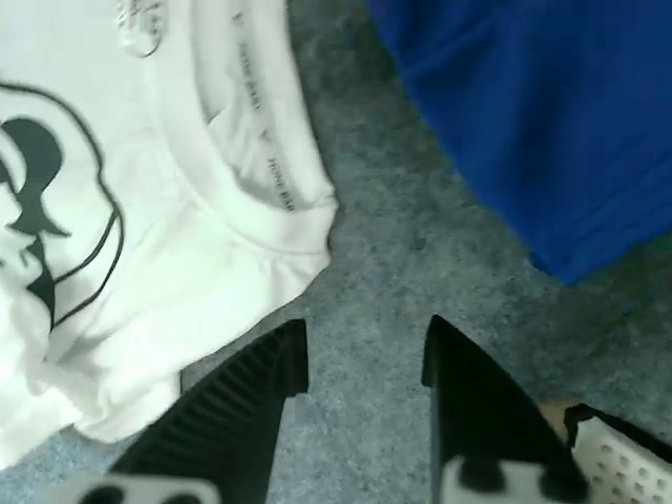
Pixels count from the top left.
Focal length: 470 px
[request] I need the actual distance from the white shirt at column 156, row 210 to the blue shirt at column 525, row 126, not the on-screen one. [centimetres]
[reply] Around 16.5 cm, point to point.
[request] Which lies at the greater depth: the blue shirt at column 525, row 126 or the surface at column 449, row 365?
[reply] The blue shirt at column 525, row 126 is the more distant one.
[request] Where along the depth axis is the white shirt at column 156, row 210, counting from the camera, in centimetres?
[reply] Its depth is about 22.0 cm.
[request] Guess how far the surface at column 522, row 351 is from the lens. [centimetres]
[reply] The surface at column 522, row 351 sits about 23.1 cm away.
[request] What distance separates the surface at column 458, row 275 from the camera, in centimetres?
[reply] It's about 22.4 cm away.
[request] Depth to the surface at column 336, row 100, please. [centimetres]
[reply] The surface at column 336, row 100 sits about 20.9 cm away.
